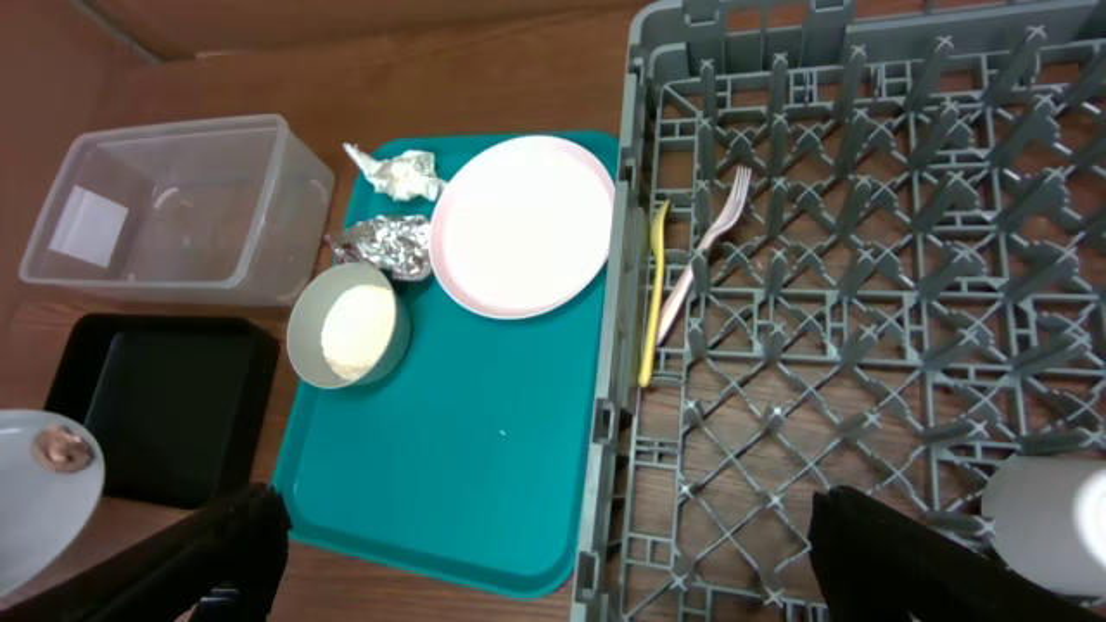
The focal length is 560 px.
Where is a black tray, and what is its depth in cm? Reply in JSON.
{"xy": [163, 379], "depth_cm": 62.3}
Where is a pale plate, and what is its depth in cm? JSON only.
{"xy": [521, 225], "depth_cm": 53.9}
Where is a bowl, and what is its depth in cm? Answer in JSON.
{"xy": [351, 275], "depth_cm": 54.2}
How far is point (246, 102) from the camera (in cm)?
73.5
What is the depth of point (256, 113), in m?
0.722
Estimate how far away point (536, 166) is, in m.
0.547
